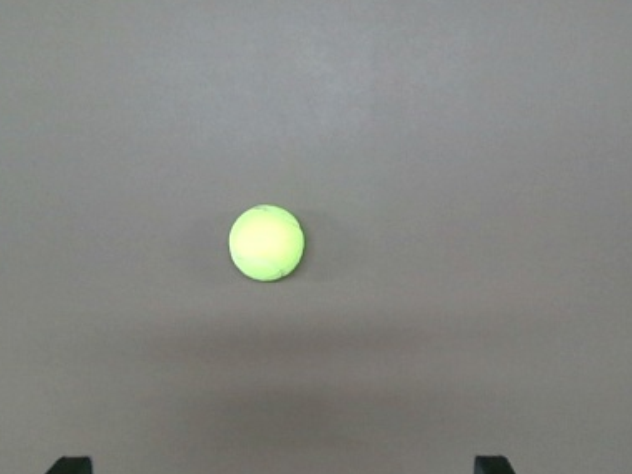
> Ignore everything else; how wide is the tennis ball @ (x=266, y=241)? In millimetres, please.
Roughly 64mm.
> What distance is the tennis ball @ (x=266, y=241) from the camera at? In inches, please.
21.8in from the camera.
